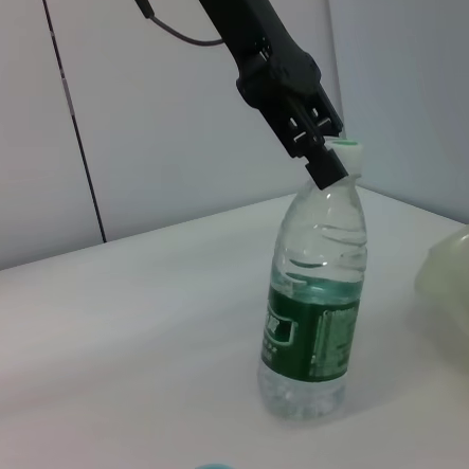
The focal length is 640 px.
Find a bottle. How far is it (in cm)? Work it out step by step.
Location: (320, 249)
Edge pixels: (293, 419), (340, 138)
Apparent size = √((340 - 293)² + (419 - 138)²) = 285 px
Real size ≈ 18.7 cm
Depth = focal length × real size / apparent size = 640 × 18.7 / 285 = 42.0 cm
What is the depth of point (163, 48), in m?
0.815
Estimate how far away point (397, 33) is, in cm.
75.4
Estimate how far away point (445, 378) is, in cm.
44.7
